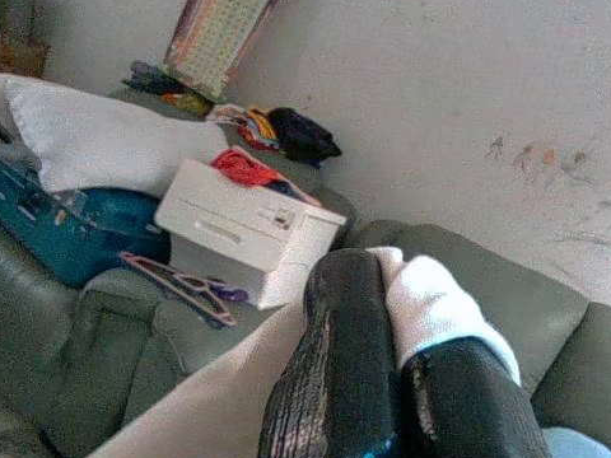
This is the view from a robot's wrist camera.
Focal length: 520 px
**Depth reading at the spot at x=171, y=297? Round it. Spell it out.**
one hundred sixteen centimetres

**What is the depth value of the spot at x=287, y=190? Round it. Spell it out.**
one hundred thirty centimetres

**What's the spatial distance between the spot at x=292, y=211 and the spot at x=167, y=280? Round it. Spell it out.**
thirty-three centimetres

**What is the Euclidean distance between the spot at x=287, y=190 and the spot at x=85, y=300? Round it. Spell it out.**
fifty-three centimetres

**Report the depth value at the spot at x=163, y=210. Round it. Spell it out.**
one hundred thirty-two centimetres

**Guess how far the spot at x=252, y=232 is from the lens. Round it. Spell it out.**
one hundred twenty-five centimetres

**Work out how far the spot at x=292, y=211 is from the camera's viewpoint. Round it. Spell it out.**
one hundred twenty-four centimetres

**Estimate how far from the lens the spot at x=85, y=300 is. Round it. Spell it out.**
one hundred nineteen centimetres

